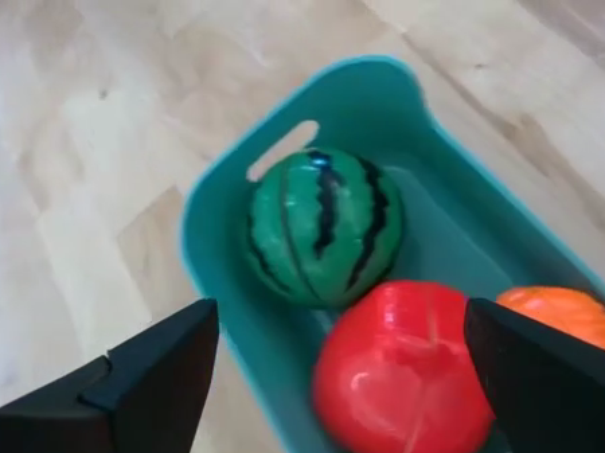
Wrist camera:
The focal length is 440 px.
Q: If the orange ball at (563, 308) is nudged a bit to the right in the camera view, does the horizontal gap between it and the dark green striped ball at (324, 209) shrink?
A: no
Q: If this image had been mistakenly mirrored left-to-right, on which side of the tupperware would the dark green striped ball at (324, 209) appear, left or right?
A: right
